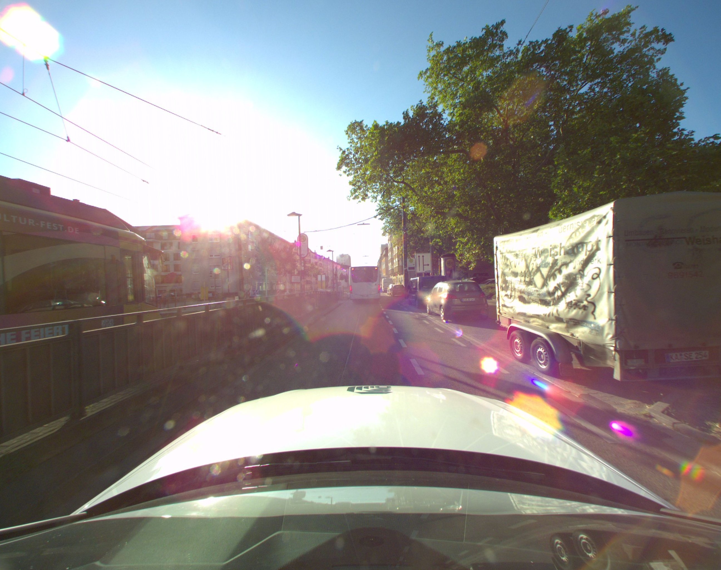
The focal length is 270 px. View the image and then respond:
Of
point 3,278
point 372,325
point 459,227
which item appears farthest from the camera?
point 459,227

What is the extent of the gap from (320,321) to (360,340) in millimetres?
4401

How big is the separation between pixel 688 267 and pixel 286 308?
9047 millimetres

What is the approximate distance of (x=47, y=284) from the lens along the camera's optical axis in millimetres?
5948

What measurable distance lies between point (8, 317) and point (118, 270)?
7.17 feet

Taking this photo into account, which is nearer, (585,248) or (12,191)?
(585,248)

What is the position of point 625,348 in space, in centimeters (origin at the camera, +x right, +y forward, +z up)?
(320, 332, -79)

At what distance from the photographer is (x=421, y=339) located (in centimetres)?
743

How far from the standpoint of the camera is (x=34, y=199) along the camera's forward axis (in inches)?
184

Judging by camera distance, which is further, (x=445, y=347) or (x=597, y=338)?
(x=445, y=347)

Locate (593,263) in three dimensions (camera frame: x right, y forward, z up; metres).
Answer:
(2.98, 3.53, 0.25)

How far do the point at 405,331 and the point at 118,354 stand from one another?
7.12 meters

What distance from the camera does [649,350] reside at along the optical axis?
3.36 meters

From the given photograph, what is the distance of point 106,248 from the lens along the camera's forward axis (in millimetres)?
5802

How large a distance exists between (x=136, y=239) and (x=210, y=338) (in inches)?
161

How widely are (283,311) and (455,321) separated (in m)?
6.49

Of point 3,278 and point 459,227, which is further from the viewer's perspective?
point 459,227

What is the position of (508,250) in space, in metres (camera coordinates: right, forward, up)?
(2.98, 5.64, 0.67)

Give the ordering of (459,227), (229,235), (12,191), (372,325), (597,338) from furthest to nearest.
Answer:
(229,235) > (459,227) > (372,325) > (12,191) > (597,338)

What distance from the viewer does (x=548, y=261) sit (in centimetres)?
438

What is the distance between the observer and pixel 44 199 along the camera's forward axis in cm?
487

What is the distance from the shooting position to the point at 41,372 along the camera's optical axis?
92.6 inches

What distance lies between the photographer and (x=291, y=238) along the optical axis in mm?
12224
